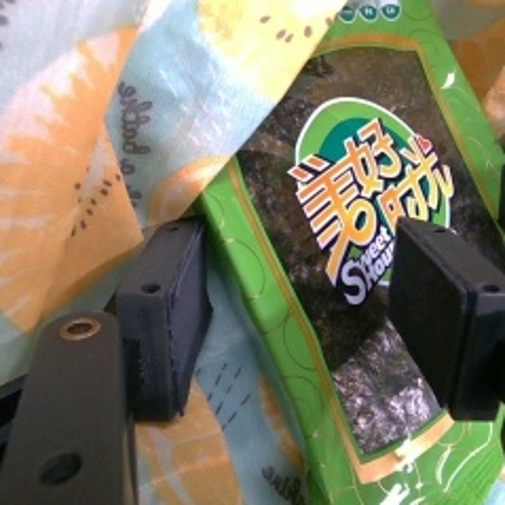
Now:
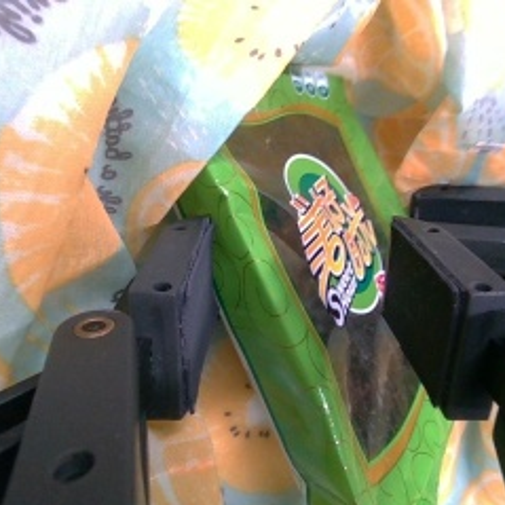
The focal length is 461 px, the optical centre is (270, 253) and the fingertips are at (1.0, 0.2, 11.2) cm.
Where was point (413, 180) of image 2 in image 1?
out of view
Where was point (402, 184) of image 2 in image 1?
[496, 108]
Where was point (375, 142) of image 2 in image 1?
[463, 60]
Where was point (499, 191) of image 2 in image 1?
out of view
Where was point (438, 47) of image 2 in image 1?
out of view
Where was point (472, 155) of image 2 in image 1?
out of view
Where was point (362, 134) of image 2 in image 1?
[448, 52]
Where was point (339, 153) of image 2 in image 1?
[411, 84]
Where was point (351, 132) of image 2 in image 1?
[435, 53]
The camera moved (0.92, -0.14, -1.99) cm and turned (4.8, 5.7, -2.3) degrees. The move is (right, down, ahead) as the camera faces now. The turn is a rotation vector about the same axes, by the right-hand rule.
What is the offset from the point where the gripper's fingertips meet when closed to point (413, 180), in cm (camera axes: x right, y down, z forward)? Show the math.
Same point in image 1: out of view, so can't triangulate
Depth ≈ 17.1 cm
Right of the camera = (x − centre x) × depth / focal length = (413 − 270) × 17.1 / 461 = 5.3 cm
Down from the camera = (y − centre y) × depth / focal length = (180 − 253) × 17.1 / 461 = -2.7 cm
Offset = (right, down, depth) − fingertips = (5.3, -2.7, 17.1) − (1.0, 0.2, 11.2) = (4.3, -2.9, 5.9) cm
Is that point where the fingertips would close? no
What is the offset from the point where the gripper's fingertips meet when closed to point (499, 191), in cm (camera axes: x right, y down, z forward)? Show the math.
Same point in image 1: out of view, so can't triangulate
Depth ≈ 16.8 cm
Right of the camera = (x − centre x) × depth / focal length = (499 − 270) × 16.8 / 461 = 8.3 cm
Down from the camera = (y − centre y) × depth / focal length = (191 − 253) × 16.8 / 461 = -2.3 cm
Offset = (right, down, depth) − fingertips = (8.3, -2.3, 16.8) − (1.0, 0.2, 11.2) = (7.3, -2.5, 5.6) cm
Is that point where the fingertips would close? no
